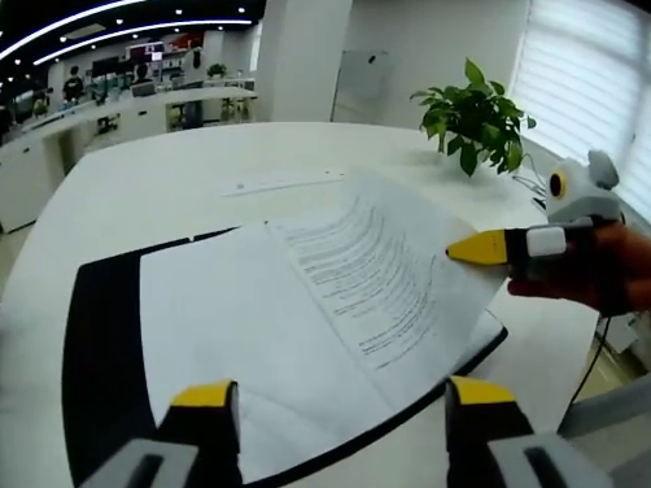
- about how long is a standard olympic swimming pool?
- 50 metres
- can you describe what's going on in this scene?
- some papers lie open on a black folder on a white table, and a yellow-tipped gripper on the right is at a page with printed text. a leafy green plant sits near the window with blinds. behind the table is a bright office-like room with desks and a few people.
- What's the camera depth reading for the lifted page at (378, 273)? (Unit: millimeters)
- 324 millimetres
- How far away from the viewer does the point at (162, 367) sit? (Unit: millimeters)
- 195 millimetres
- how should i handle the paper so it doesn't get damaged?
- pinch it lightly near the edge and turn it slowly so it doesn't crease or tear.
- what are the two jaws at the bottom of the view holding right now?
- nothing, they're empty
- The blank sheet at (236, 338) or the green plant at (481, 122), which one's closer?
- The blank sheet
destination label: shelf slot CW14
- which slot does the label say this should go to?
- slot CW14
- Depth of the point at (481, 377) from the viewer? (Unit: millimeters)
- 226 millimetres
